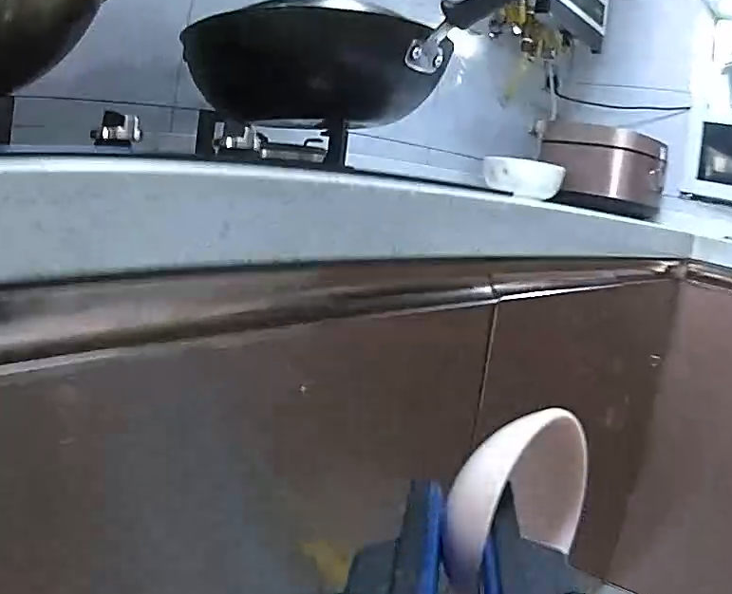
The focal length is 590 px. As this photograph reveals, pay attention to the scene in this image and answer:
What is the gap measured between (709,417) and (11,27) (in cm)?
108.1

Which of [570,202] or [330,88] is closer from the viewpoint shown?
[330,88]

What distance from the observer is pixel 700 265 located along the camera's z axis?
867 millimetres

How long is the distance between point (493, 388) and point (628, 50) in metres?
1.374

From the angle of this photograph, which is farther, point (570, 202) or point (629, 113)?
point (629, 113)

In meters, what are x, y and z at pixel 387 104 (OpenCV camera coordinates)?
(0.019, -0.213, 0.624)

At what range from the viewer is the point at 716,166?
4.196 ft

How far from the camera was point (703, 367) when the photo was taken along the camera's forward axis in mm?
869

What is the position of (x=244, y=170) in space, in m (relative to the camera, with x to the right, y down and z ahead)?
(-0.059, -0.060, 0.271)

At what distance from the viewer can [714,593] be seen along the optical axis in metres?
0.846

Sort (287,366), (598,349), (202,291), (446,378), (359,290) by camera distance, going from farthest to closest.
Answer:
1. (598,349)
2. (446,378)
3. (359,290)
4. (287,366)
5. (202,291)

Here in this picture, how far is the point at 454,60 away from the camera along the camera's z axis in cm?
122.6

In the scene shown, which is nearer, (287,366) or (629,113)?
(287,366)

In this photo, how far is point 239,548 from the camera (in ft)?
1.034

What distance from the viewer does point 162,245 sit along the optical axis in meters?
0.244

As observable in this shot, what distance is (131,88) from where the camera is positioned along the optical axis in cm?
75.5

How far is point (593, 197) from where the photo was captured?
49.44 inches

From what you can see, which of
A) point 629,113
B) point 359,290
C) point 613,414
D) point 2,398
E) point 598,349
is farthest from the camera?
point 629,113

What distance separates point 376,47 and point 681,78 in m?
1.206

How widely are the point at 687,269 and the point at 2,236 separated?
3.189ft

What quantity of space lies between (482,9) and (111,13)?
1.710 feet

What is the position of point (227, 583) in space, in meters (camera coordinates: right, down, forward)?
(-0.088, 0.167, 0.312)

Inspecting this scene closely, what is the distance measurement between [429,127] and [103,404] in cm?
109.1
